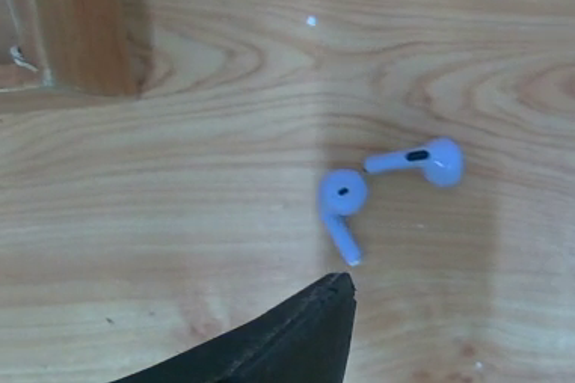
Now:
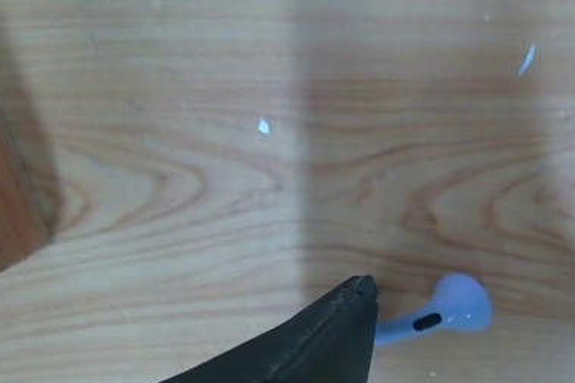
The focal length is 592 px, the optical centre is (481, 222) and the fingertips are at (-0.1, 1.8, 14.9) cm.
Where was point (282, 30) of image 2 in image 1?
out of view
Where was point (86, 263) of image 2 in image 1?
[162, 116]
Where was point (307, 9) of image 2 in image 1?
out of view
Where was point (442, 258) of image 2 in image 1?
[432, 129]
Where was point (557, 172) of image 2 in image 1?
[518, 70]
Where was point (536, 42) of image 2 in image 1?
out of view
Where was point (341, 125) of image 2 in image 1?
[368, 24]
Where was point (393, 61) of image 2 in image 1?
out of view
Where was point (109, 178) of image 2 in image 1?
[190, 51]
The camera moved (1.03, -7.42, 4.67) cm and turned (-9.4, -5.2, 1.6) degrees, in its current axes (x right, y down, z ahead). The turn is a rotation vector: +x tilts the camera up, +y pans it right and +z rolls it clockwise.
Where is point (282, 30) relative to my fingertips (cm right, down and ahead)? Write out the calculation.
Same point in image 1: out of view, so can't triangulate
Depth by eye: about 13.3 cm
Right of the camera = (x - centre x) * depth / focal length = (282 - 481) * 13.3 / 592 = -4.5 cm
Down from the camera = (y - centre y) * depth / focal length = (30 - 222) * 13.3 / 592 = -4.3 cm
From the fingertips = (right, down, depth) - fingertips = (-4.5, -4.3, 13.3) - (-0.1, 1.8, 14.9) = (-4.4, -6.1, -1.6) cm
Between the fingers? no
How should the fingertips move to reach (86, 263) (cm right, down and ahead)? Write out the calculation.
Same point in image 1: (162, 116)
Lens distortion: small
With the camera's turn undone = (162, 116) rotated by (9.4, 5.2, -1.6) degrees = (213, 27)
Disparity in y = 27 - 263 = -236 px
Pixels from centre = 27 - 222 = -195 px
Depth = (focal length * move down - pixels from centre * move ahead) / disparity = (592 * (-7.42) - (-195) * 4.67) / (-236) = (-4392.64 - (-910.65)) / (-236) = -3481.99 / (-236) = 14.8 cm
Right of the camera: about -10.1 cm
Down from the camera: about 1.0 cm
From the fingertips = (right, down, depth) - fingertips = (-10.1, 1.0, 14.8) - (-0.1, 1.8, 14.9) = (-10.0, -0.8, -0.1) cm
Between the fingers? no
